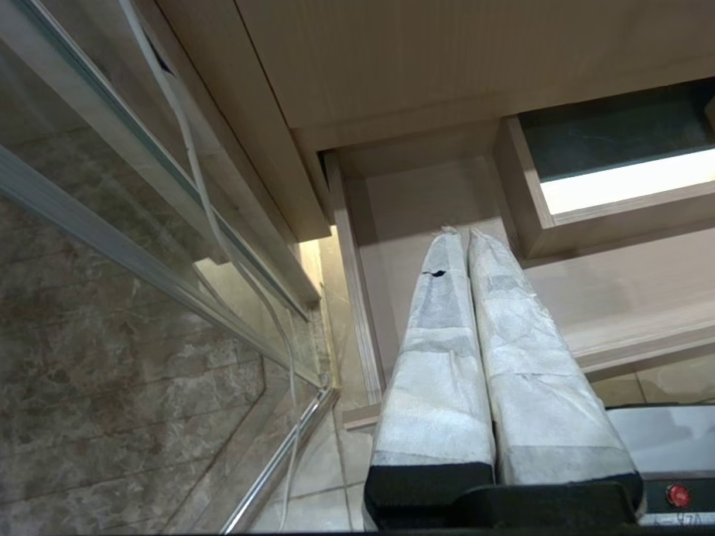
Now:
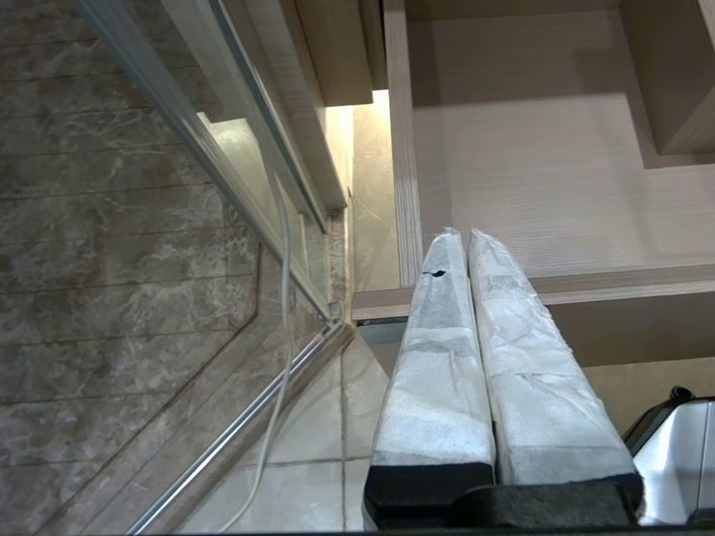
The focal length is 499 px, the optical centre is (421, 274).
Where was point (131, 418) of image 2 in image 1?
[184, 481]
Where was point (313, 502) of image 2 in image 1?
[327, 521]
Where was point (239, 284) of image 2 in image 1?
[248, 368]
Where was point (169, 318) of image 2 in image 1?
[200, 401]
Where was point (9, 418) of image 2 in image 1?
[92, 495]
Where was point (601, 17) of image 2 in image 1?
[482, 158]
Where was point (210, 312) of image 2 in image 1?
[230, 392]
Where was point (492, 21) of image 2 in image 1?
[407, 171]
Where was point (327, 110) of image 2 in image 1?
[300, 245]
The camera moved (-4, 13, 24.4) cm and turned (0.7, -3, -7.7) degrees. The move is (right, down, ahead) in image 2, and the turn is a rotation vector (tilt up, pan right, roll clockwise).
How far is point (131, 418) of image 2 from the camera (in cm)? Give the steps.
Match in image 1: (184, 481)
Lens distortion: small
Without the rotation = (184, 481) rotated by (-0.7, 3, 7.7) degrees = (189, 452)
Shift in x = 189 − 131 = 58 px
Pixels from centre = 189 − 421 = -232 px
Depth = (focal length × move right − pixels from centre × move ahead) ÷ shift = (499 × (-4) − (-232) × 24.4) ÷ 58 = (-1996 − (-5660.8)) ÷ 58 = 3664.8 ÷ 58 = 63.2 cm
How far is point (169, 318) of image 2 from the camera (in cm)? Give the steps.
Match in image 1: (200, 401)
Lens distortion: small
Without the rotation = (200, 401) rotated by (-0.7, 3, 7.7) degrees = (215, 376)
Shift in y = 376 − 318 = 58 px
Pixels from centre = 376 − 274 = 102 px
Depth = (focal length × move down − pixels from centre × move ahead) ÷ shift = (499 × 13 − 102 × 24.4) ÷ 58 = (6487 − 2488.8) ÷ 58 = 3998.2 ÷ 58 = 68.9 cm
